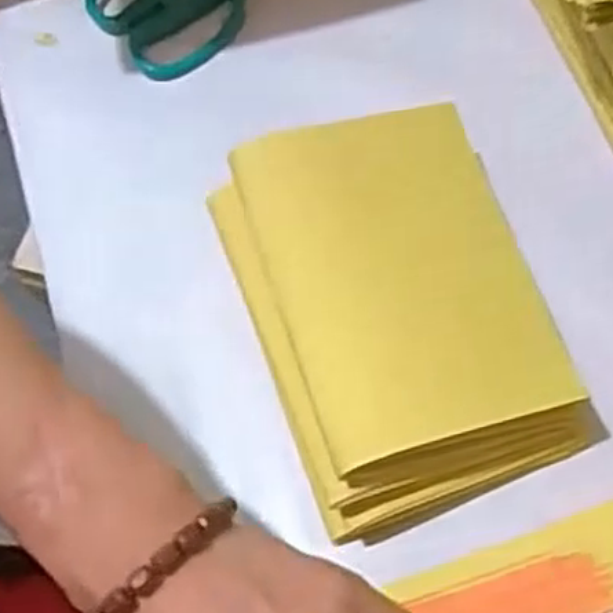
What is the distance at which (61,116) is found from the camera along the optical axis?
57.7 cm

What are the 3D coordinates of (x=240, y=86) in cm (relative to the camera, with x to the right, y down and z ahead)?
(-3.8, -12.9, 57.8)

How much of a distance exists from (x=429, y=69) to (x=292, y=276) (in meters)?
0.19

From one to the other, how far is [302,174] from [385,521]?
16.0 centimetres

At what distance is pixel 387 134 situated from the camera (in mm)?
451

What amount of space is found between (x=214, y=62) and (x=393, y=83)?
10.4 cm

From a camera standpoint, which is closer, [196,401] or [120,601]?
[120,601]

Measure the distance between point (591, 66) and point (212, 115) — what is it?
221 mm

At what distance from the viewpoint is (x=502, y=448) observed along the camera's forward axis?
16.09 inches

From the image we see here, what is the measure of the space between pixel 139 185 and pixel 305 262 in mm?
190

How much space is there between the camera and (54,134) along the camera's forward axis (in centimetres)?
57.9

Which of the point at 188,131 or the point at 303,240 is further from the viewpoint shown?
the point at 188,131

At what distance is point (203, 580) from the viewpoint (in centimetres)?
30.6

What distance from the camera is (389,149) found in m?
0.45

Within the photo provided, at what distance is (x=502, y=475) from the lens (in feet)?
1.39

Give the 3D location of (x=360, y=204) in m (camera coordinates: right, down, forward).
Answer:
(0.025, -0.046, 0.443)

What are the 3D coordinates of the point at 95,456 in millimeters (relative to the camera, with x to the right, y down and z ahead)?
(-67, 48, 318)

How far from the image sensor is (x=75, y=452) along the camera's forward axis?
316 millimetres

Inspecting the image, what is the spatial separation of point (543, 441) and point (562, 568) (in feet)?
0.22

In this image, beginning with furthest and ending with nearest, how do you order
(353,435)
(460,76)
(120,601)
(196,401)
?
(196,401), (460,76), (353,435), (120,601)

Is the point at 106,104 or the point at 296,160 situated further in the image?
the point at 106,104

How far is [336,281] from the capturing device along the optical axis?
0.43 metres

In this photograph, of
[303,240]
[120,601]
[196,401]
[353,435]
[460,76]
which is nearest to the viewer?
[120,601]
